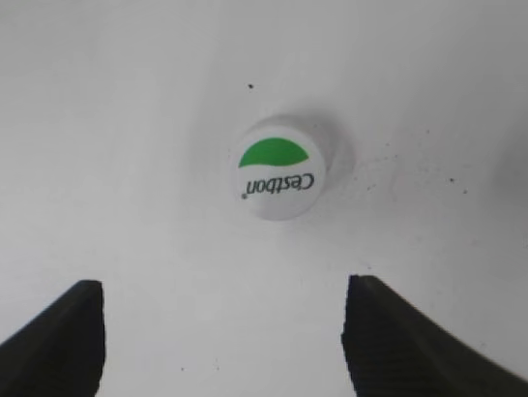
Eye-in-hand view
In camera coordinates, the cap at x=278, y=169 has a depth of 0.147 m.
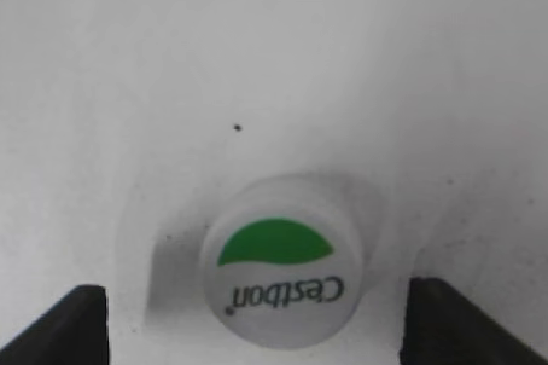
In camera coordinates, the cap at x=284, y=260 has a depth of 0.110 m.
